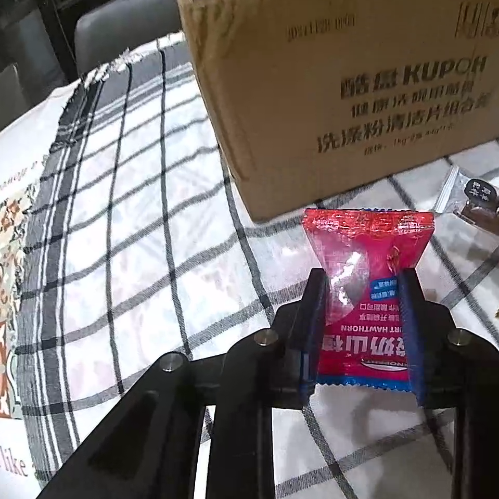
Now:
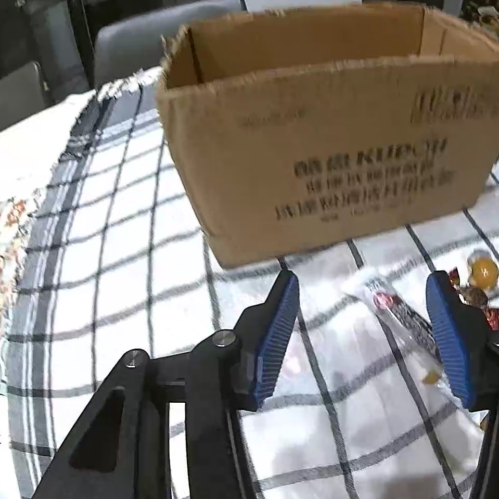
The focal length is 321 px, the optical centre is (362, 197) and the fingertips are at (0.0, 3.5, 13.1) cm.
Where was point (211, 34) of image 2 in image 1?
out of view
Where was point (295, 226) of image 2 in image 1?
[336, 160]
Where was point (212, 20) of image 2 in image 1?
out of view
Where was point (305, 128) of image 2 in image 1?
[355, 37]
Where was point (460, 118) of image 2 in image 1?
[498, 35]
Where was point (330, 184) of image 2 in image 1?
[376, 107]
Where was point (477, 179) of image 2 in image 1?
out of view
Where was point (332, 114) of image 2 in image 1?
[382, 21]
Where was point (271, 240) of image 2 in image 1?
[310, 179]
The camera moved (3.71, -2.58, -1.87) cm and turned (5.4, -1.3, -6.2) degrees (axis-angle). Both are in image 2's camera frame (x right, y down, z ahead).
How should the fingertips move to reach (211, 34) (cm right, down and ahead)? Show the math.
Match in image 1: out of view, so can't triangulate
Depth by eye ≈ 22.6 cm
Right of the camera ≈ -12.9 cm
Down from the camera ≈ -13.9 cm
From the fingertips = (right, down, depth) − fingertips = (-12.9, -13.9, 22.6) − (0.0, 3.5, 13.1) = (-12.9, -17.4, 9.5) cm
Is that point where the fingertips would close? no
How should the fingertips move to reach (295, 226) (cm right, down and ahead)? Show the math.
Match in image 1: (336, 160)
Lens distortion: small
Without the rotation = (336, 160) rotated by (-5.4, 1.3, 6.2) degrees = (346, 188)
Disparity in x = 346 − 295 = 51 px
Pixels from centre = 346 − 362 = -16 px
Depth = (focal length × move right − pixels from centre × move ahead) / disparity = (321 × 3.71 − (-16) × (-1.87)) / 51 = (1190.91 − 29.92) / 51 = 1160.99 / 51 = 22.8 cm
Right of the camera = (x − centre x) × depth / focal length = (295 − 362) × 22.8 / 321 = -4.8 cm
Down from the camera = (y − centre y) × depth / focal length = (226 − 197) × 22.8 / 321 = 2.1 cm
From the fingertips = (right, down, depth) − fingertips = (-4.8, 2.1, 22.8) − (0.0, 3.5, 13.1) = (-4.8, -1.4, 9.7) cm
Is that point where the fingertips would close? no
